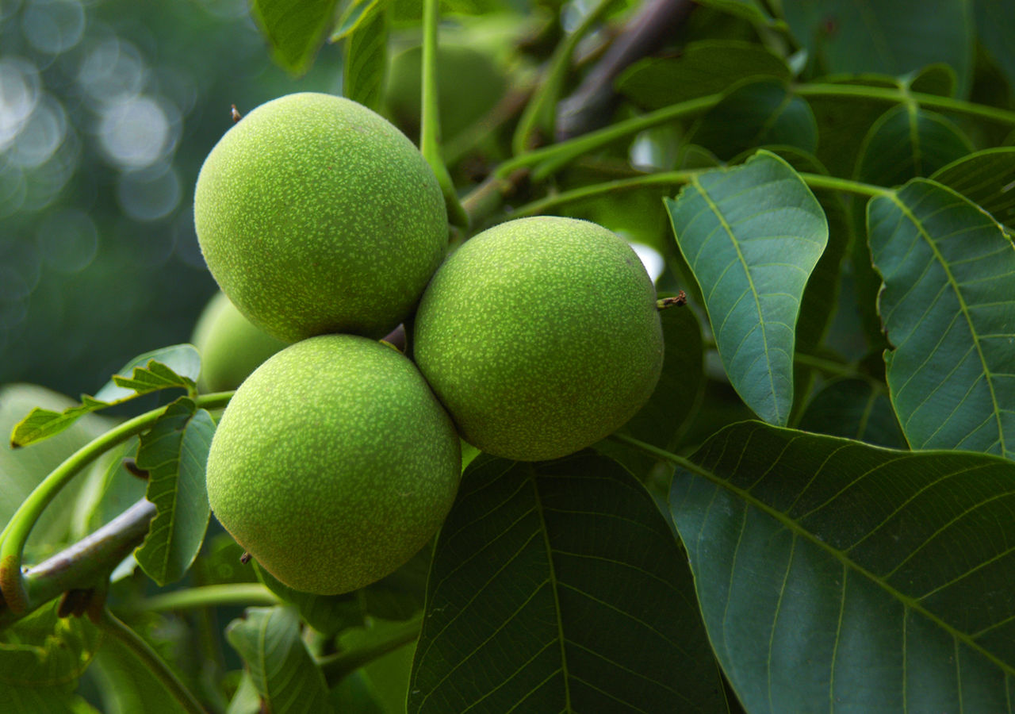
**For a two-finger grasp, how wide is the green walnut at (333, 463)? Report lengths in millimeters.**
The physical width of the green walnut at (333, 463) comes out to 46mm.

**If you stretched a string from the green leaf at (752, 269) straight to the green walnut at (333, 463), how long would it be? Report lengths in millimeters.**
Measured point to point, the green leaf at (752, 269) and the green walnut at (333, 463) are 88mm apart.

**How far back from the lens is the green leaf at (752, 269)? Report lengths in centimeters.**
The green leaf at (752, 269) has a depth from the camera of 21.0cm.

